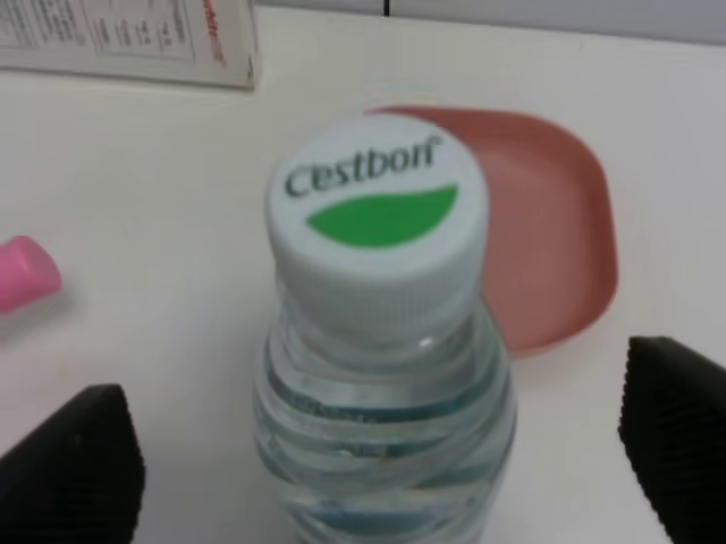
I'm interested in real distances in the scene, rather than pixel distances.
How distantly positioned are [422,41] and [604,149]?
0.116 m

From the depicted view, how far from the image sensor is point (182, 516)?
208mm

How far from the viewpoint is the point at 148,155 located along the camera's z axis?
0.310m

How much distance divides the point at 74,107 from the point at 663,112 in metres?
0.273

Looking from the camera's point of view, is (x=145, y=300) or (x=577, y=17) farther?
(x=577, y=17)

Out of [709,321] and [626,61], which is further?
[626,61]

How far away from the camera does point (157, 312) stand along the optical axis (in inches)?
10.11

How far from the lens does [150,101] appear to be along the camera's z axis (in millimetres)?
335

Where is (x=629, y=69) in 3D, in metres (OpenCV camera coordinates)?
(0.129, -0.099, 0.340)

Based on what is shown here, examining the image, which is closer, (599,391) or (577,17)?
(599,391)

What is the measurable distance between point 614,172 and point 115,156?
216mm

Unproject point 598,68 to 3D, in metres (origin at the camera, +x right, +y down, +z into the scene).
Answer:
(0.114, -0.100, 0.340)

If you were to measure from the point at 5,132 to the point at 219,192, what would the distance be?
4.14 inches

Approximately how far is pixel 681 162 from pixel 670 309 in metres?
0.081

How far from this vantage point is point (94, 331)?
0.250 meters

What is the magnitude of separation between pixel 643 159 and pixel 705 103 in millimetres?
58

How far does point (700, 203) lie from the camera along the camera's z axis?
27.9 cm

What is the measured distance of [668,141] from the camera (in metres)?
0.304

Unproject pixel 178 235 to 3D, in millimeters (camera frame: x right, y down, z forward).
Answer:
(-75, -15, 280)

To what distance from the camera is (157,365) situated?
242 millimetres

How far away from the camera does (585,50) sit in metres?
0.352
